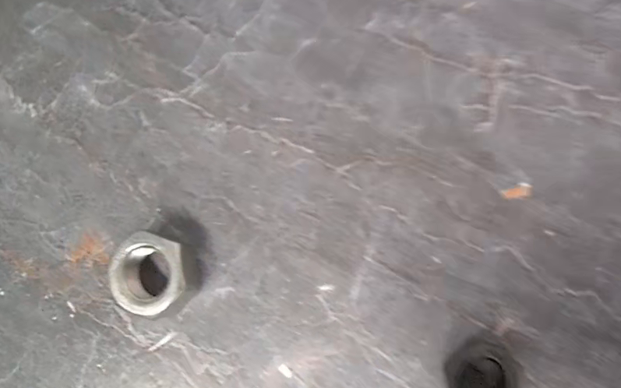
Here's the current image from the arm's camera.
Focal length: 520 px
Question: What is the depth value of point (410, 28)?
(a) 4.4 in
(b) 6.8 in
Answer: b

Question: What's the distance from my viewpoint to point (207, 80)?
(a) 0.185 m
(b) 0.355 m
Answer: a

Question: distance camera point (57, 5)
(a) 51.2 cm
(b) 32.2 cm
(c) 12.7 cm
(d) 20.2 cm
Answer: d

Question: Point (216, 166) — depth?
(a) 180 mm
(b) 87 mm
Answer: a

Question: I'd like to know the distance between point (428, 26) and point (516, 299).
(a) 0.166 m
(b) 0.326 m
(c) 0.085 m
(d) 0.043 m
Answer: c

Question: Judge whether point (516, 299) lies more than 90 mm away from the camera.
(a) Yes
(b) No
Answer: a

